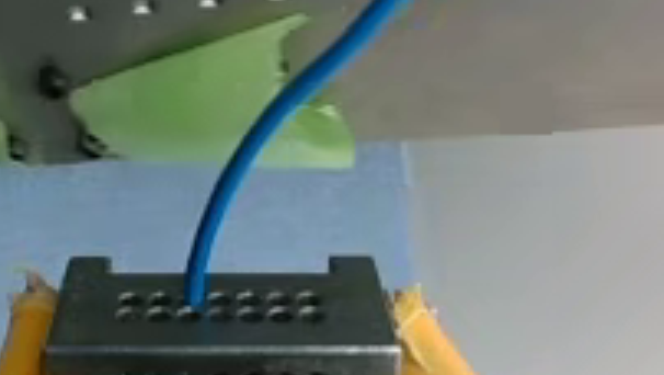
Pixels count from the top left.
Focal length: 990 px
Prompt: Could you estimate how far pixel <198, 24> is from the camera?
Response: around 11.3 in

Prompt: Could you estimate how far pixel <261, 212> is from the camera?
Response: around 15.5 in

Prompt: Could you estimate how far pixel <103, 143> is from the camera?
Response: around 12.8 in

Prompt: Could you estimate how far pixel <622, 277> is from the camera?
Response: around 17.1 in

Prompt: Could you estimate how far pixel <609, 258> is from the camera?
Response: around 16.7 in

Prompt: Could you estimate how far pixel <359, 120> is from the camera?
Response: around 12.5 in

